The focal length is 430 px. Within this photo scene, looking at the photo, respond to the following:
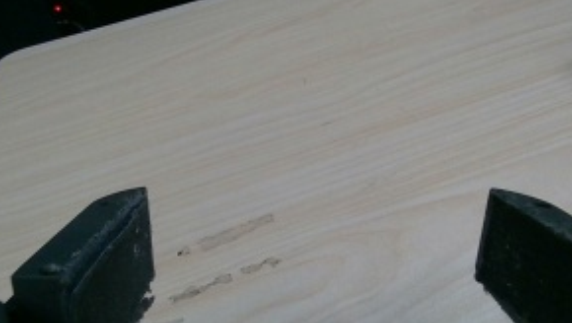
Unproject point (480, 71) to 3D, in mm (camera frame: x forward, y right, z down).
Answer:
(294, 131, -60)

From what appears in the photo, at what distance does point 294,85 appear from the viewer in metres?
0.307

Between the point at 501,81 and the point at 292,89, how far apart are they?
137 millimetres

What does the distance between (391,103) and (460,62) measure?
2.68 inches

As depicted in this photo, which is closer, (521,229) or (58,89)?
(521,229)

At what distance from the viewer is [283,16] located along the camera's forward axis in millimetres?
390

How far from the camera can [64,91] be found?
0.343 m

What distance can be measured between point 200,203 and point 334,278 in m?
0.086

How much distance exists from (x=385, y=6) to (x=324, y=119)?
0.163 m

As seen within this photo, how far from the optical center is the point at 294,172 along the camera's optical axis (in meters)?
0.243

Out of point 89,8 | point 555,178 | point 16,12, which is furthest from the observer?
point 89,8

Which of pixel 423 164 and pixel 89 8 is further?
pixel 89 8

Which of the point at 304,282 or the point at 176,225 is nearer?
the point at 304,282

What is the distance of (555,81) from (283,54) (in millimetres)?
188

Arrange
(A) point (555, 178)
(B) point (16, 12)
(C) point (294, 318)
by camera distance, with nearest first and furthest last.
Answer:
(C) point (294, 318)
(A) point (555, 178)
(B) point (16, 12)

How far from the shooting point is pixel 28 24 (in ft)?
3.634

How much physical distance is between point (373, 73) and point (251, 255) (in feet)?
0.549

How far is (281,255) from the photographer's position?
0.663 feet

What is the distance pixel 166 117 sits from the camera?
11.72 inches

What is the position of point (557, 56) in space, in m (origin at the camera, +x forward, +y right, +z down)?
(0.297, 0.185, -0.072)

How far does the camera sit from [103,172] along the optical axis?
0.860ft

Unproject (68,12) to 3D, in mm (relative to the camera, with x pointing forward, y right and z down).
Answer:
(1356, -686, -468)

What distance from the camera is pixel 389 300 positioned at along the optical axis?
0.587 ft
